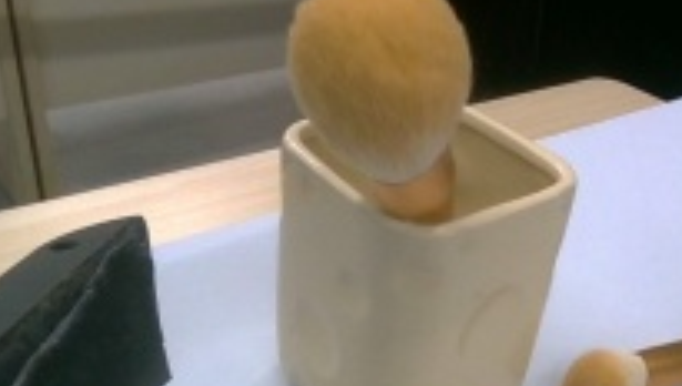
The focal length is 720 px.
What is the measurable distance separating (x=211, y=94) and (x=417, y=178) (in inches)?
64.26

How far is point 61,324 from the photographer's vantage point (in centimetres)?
7.5

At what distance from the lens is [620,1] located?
119.5 centimetres

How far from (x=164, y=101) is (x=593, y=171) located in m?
1.399

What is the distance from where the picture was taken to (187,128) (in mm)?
1797

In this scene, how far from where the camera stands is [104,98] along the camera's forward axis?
1510 millimetres

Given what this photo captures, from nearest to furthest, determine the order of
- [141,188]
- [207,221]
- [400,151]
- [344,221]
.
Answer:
[400,151]
[344,221]
[207,221]
[141,188]

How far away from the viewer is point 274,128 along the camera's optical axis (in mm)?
1924

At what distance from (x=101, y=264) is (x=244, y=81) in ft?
5.742

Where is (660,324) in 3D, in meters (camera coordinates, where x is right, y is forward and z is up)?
(0.158, 0.341, -0.065)

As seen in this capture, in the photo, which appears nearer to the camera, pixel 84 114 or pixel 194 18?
pixel 194 18

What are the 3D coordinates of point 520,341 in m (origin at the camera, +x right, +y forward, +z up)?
(0.066, 0.260, -0.055)

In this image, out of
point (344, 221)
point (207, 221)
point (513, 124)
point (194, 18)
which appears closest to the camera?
point (344, 221)

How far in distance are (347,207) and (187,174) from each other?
0.281m

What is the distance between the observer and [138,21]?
4.804 feet

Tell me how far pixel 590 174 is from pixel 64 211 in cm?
32.8

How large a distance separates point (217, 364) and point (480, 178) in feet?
0.436

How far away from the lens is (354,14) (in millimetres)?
158

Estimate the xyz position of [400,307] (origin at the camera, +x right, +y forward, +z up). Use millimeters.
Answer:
(19, 218, -35)

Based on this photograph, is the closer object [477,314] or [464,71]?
[464,71]

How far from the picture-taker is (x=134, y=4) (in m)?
1.440

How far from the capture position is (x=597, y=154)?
0.497m
